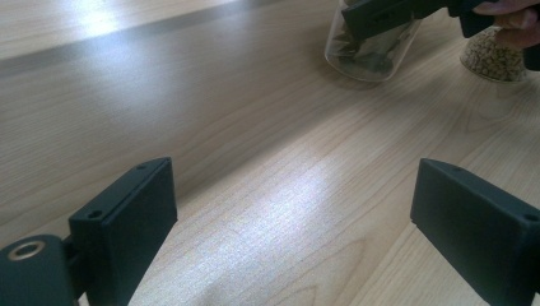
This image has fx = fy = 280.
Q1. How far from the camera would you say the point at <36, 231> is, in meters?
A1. About 0.14 m.

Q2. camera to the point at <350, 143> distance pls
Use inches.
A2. About 8 in.

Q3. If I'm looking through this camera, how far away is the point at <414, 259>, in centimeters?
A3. About 15 cm.

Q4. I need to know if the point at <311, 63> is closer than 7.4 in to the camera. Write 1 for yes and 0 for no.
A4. 0

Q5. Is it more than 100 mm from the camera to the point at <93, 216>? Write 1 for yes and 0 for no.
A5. 0

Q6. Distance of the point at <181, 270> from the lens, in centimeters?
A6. About 14 cm.

